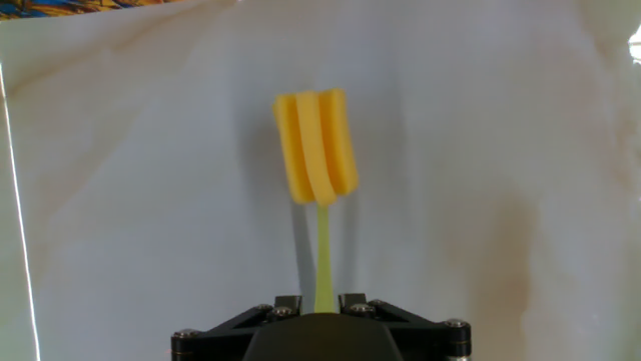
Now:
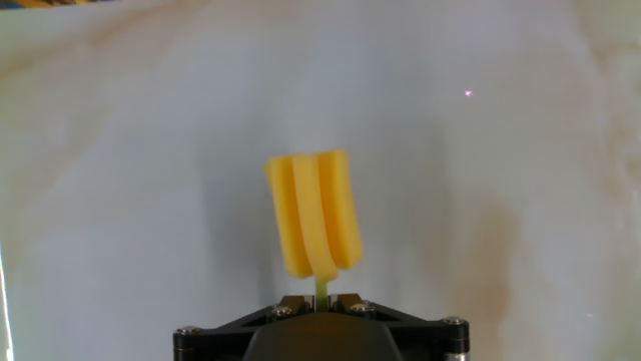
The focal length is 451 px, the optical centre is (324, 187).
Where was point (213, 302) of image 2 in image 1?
[240, 299]
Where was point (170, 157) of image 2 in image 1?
[194, 159]
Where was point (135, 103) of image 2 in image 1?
[158, 107]
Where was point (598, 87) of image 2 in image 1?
[604, 78]
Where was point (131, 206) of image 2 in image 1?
[156, 207]
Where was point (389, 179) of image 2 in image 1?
[407, 174]
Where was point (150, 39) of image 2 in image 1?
[171, 45]
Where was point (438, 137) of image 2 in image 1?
[453, 131]
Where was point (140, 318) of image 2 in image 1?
[168, 318]
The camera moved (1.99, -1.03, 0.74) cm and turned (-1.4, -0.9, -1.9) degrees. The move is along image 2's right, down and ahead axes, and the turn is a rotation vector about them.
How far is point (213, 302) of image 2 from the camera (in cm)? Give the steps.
Match in image 1: (240, 299)
Lens distortion: small
Without the rotation = (240, 299) rotated by (1.4, 0.9, 1.9) degrees = (244, 284)
Shift in x = 244 − 213 = 31 px
Pixels from centre = 244 − 324 = -80 px
Depth = (focal length × move right − pixels from centre × move ahead) ÷ shift = (451 × 1.99 − (-80) × 0.74) ÷ 31 = (897.49 − (-59.2)) ÷ 31 = 956.69 ÷ 31 = 30.9 cm
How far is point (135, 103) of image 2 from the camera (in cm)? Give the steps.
Match in image 1: (158, 107)
Lens distortion: small
Without the rotation = (158, 107) rotated by (1.4, 0.9, 1.9) degrees = (168, 91)
Shift in x = 168 − 135 = 33 px
Pixels from centre = 168 − 324 = -156 px
Depth = (focal length × move right − pixels from centre × move ahead) ÷ shift = (451 × 1.99 − (-156) × 0.74) ÷ 33 = (897.49 − (-115.44)) ÷ 33 = 1012.93 ÷ 33 = 30.7 cm
